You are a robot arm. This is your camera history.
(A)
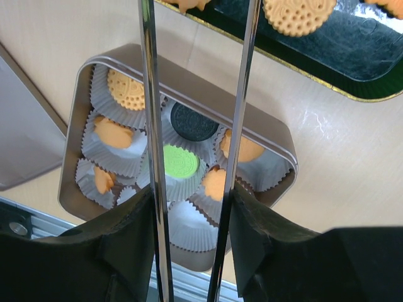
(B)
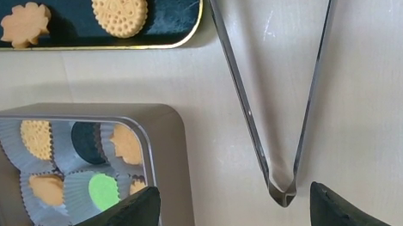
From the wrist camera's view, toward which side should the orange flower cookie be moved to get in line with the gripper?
right
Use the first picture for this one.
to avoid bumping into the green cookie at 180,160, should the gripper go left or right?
right
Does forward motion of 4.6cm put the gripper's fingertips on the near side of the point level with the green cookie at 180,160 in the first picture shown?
yes
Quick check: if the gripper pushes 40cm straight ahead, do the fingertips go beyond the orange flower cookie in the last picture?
yes
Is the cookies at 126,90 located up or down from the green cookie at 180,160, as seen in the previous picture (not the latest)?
up
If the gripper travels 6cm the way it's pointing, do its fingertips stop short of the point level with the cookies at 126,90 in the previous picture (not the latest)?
yes
